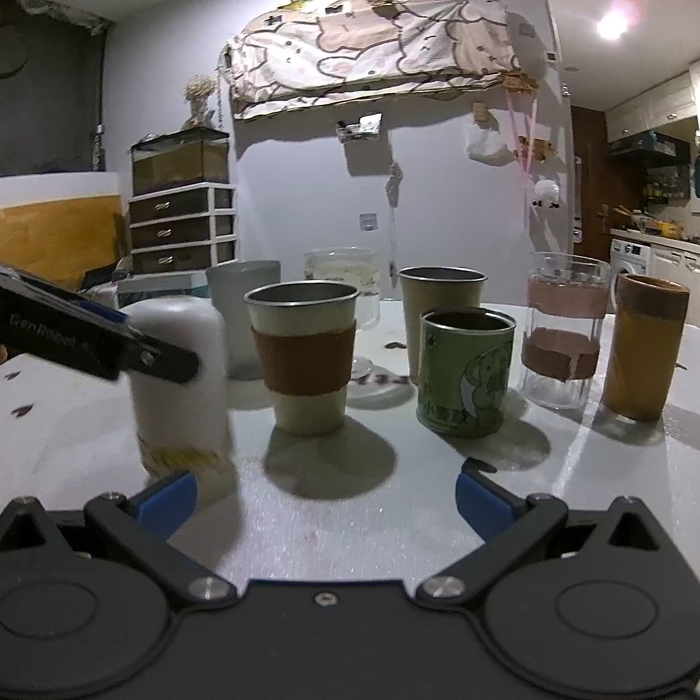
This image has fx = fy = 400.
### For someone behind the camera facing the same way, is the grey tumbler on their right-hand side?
No

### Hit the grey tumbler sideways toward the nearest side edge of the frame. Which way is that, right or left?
Left

